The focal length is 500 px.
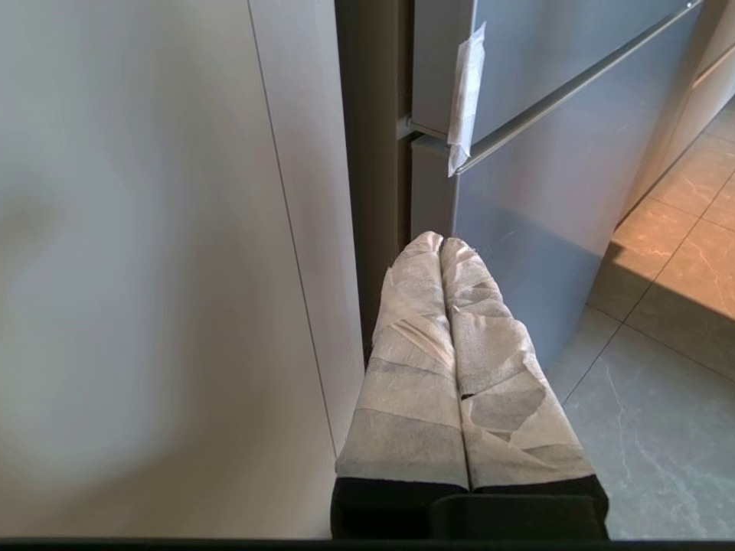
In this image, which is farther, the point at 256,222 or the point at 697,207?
the point at 697,207

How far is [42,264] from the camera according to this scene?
0.249 meters

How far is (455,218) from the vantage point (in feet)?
1.322

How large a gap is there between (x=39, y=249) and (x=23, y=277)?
0.016m

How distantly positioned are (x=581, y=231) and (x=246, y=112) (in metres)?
0.625

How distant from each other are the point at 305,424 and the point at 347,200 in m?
0.263

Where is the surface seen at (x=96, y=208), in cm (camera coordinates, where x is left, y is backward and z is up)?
(13.6, -25.7, 3.4)

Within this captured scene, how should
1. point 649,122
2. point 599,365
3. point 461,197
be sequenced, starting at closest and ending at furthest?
point 461,197 → point 649,122 → point 599,365

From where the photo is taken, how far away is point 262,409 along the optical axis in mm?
464

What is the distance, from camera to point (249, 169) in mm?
320

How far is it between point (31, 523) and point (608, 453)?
102.3 centimetres

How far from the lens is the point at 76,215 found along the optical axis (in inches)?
9.90

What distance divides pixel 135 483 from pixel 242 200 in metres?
0.227

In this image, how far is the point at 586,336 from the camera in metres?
1.224

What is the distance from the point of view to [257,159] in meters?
0.321

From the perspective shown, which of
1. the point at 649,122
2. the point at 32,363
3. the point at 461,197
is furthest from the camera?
the point at 649,122

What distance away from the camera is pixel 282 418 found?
498 mm

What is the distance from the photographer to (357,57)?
0.366m

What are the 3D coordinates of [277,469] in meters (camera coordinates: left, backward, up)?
(0.097, -0.540, -0.210)

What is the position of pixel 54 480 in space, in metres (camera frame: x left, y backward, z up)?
(0.194, -0.316, -0.127)

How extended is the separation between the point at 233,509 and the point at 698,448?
98.5 centimetres

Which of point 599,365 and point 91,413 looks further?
point 599,365
